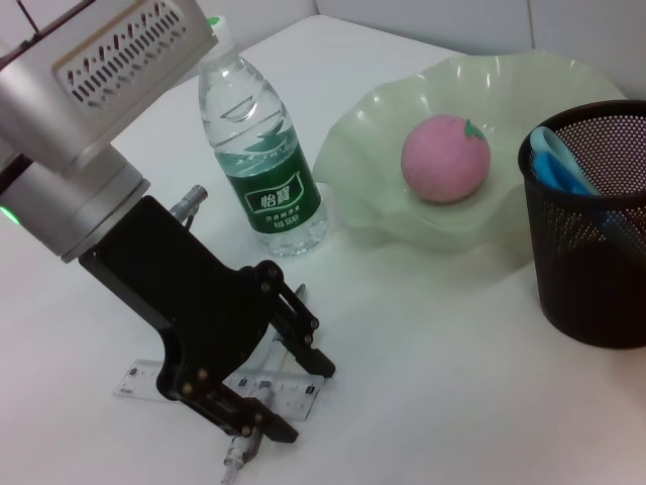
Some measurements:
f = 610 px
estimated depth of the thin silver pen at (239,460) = 13.3 inches
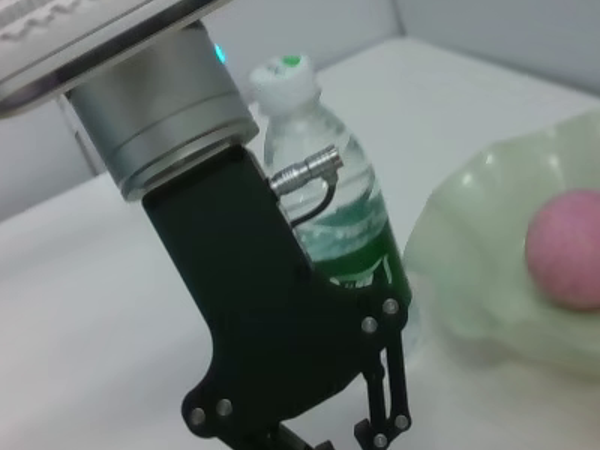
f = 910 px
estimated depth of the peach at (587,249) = 18.2 inches
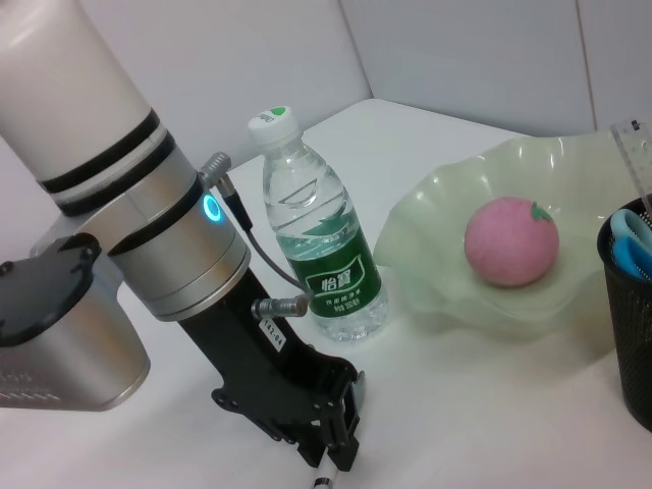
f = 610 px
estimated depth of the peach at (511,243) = 16.5 inches
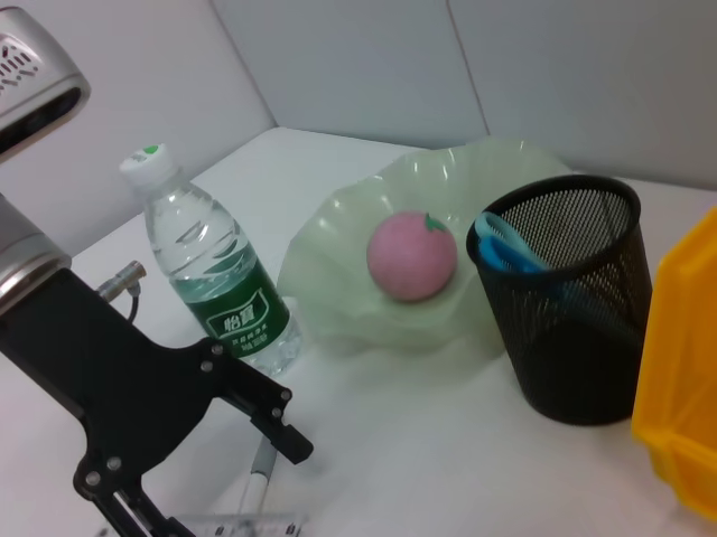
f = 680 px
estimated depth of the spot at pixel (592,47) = 19.1 inches
